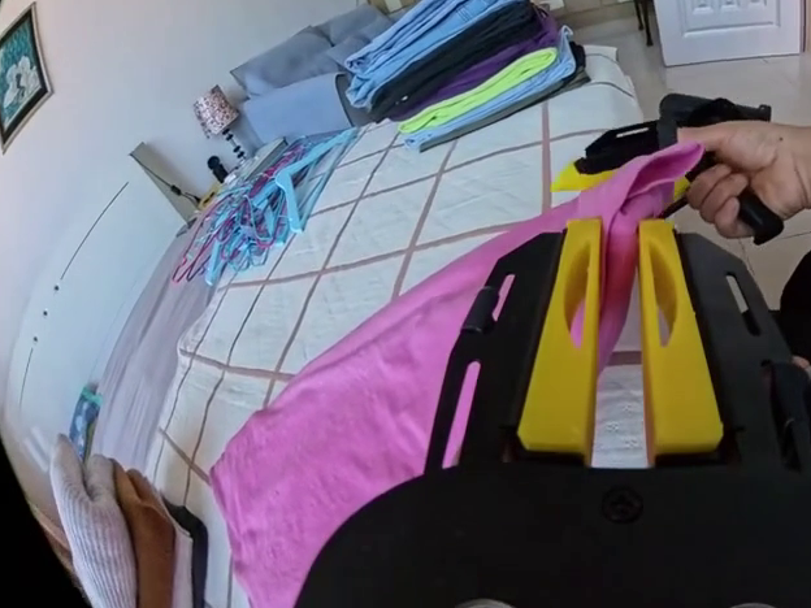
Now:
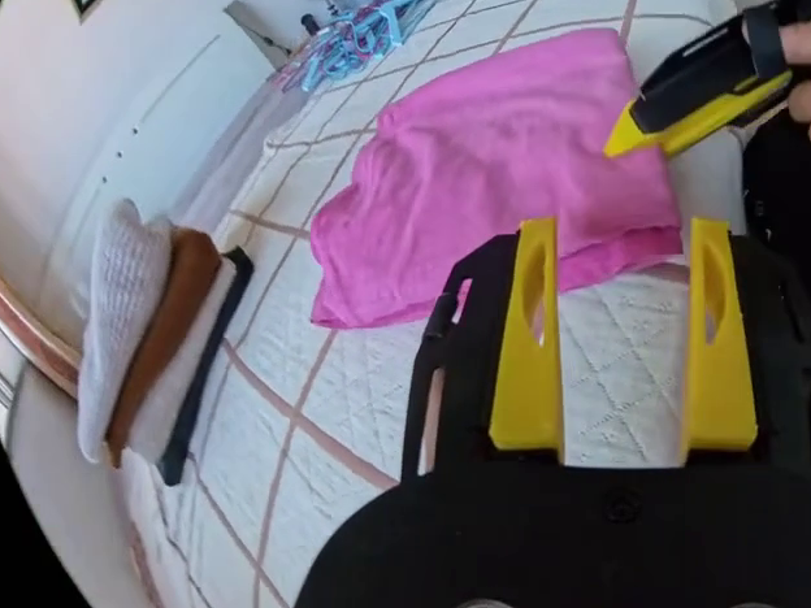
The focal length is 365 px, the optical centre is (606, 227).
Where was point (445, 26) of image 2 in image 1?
[345, 210]
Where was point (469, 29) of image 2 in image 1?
[371, 221]
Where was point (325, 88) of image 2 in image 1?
[230, 280]
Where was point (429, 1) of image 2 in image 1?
[327, 167]
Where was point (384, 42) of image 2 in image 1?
[283, 224]
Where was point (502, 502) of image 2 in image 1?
on the gripper
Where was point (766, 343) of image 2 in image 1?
on the gripper
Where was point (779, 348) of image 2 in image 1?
on the gripper
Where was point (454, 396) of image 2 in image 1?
on the gripper
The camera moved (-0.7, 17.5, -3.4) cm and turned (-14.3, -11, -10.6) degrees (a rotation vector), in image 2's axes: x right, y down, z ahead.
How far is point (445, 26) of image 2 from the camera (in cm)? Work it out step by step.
Match in image 1: (345, 210)
Lens distortion: too large to triangulate
Estimated depth ≈ 70.9 cm
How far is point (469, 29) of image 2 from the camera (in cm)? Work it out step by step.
Match in image 1: (371, 221)
Lens distortion: too large to triangulate
Estimated depth ≈ 64.0 cm
